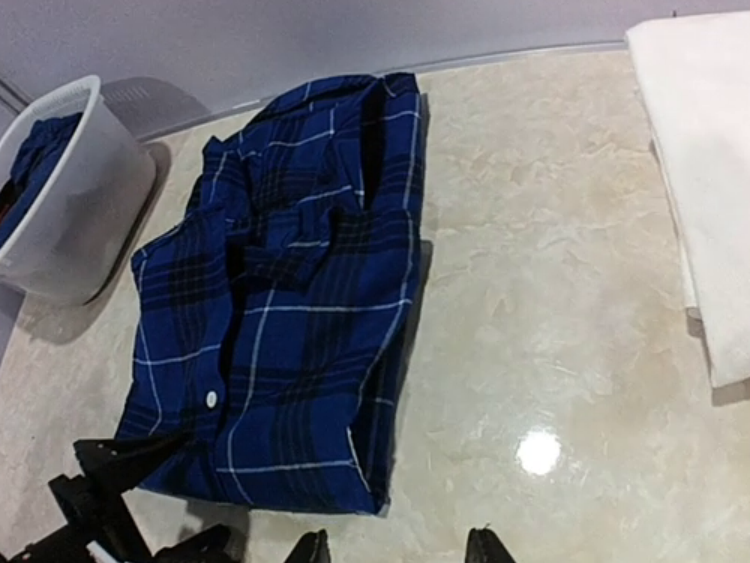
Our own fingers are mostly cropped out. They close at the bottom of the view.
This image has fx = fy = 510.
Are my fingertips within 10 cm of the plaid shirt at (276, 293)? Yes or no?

no

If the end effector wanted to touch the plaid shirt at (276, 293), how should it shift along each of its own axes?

left: 8.5 cm / down: 7.1 cm / forward: 27.7 cm

